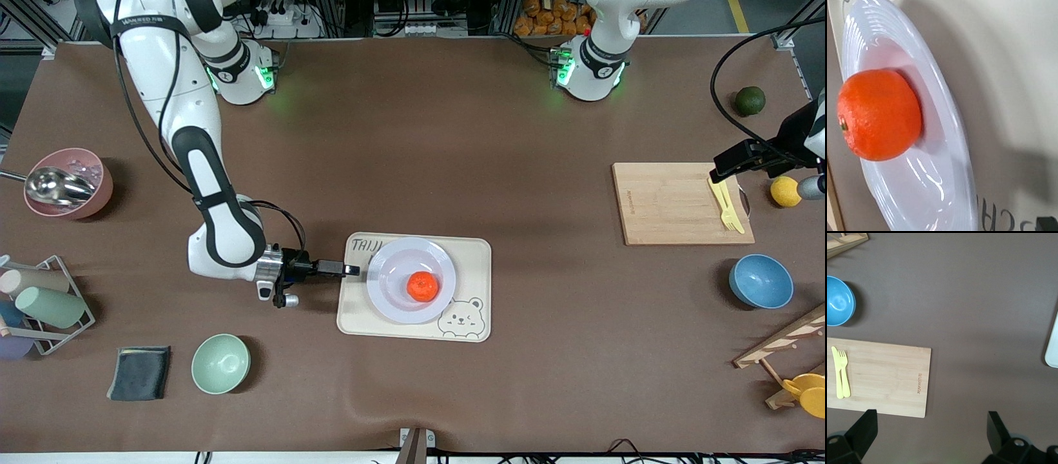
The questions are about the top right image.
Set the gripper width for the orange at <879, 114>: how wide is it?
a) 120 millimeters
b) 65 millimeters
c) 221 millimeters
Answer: b
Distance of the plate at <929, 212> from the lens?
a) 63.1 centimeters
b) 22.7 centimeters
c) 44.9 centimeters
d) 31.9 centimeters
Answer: d
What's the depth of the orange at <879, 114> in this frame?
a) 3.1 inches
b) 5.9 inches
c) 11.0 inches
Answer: c
